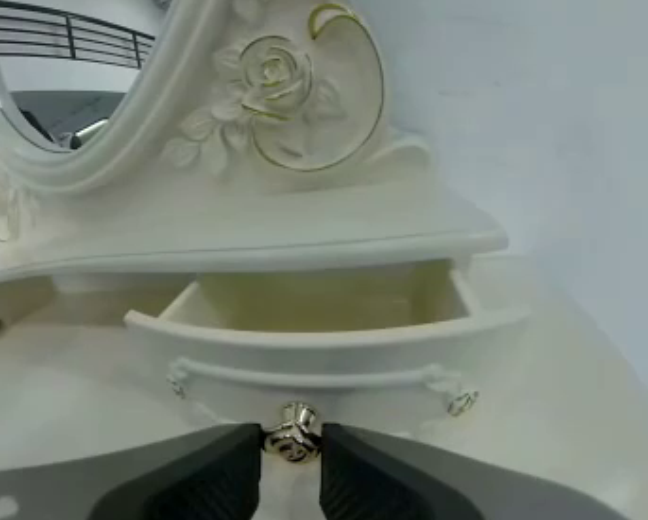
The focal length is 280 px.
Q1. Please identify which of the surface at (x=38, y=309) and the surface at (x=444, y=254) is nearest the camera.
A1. the surface at (x=444, y=254)

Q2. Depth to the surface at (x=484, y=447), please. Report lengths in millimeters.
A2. approximately 119 millimeters

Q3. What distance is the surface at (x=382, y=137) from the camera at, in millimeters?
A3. approximately 237 millimeters

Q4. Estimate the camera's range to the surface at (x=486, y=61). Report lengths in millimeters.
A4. approximately 218 millimeters

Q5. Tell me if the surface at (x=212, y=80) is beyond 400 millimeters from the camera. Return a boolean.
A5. false

